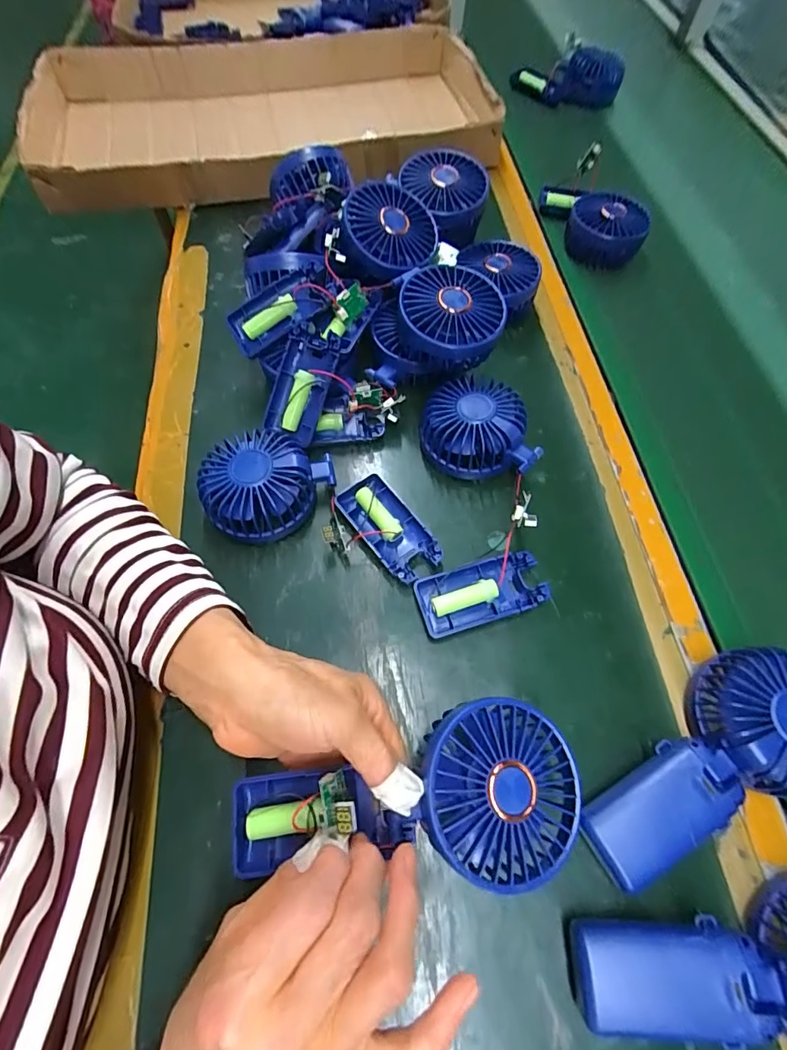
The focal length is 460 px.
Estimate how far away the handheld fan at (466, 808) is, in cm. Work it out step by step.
Opposite edges: (232, 795), (582, 797)
Actual size ~ 17.6 cm
Apparent size = sqrt((582 - 232)**2 + (797 - 795)**2) = 350 px
Depth = focal length * actual size / apparent size = 460 * 17.6 / 350 = 23.1 cm
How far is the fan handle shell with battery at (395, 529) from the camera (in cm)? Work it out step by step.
Opposite edges: (360, 480), (438, 569)
Actual size ~ 9.2 cm
Apparent size = sqrt((438 - 360)**2 + (569 - 480)**2) = 118 px
Depth = focal length * actual size / apparent size = 460 * 9.2 / 118 = 35.9 cm
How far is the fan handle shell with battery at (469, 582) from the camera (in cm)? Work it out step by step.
Opposite edges: (424, 626), (548, 584)
Actual size ~ 9.7 cm
Apparent size = sqrt((548 - 424)**2 + (626 - 584)**2) = 131 px
Depth = focal length * actual size / apparent size = 460 * 9.7 / 131 = 34.1 cm
